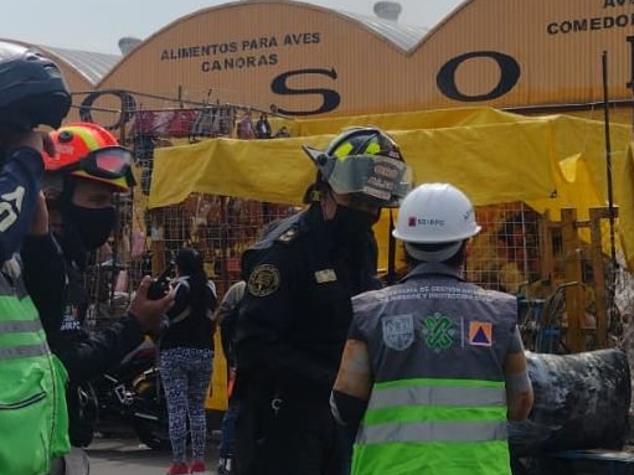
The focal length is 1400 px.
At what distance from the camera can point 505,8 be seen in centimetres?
2652

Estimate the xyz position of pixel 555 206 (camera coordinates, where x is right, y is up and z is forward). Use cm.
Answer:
(215, 28, 1253)

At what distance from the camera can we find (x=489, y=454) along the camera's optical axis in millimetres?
4115

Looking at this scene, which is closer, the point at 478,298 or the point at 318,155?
the point at 478,298

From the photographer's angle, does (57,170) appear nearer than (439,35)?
Yes

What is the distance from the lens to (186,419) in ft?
37.5

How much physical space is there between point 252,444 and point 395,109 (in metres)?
23.9

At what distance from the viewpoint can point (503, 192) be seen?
10978 mm

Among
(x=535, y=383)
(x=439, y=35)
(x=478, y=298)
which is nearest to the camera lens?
(x=478, y=298)

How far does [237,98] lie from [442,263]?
27087 mm

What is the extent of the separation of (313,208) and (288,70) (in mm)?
25659

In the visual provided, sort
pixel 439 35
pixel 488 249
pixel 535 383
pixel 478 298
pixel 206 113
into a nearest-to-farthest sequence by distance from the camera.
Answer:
pixel 478 298
pixel 535 383
pixel 488 249
pixel 206 113
pixel 439 35

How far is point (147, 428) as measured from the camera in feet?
43.7

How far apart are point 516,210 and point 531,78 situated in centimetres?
1432

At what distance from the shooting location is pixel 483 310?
13.8 ft

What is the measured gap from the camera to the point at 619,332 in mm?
11632

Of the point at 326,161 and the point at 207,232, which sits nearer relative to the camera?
the point at 326,161

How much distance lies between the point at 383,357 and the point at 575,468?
656cm

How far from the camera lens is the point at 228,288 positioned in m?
13.4

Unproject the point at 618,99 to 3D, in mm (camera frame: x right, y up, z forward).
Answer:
(5631, 2567, 25693)

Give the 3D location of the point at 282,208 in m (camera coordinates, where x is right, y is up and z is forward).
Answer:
(-0.35, 0.29, 14.07)

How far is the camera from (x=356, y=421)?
4.30 meters

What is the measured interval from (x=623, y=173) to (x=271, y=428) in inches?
272
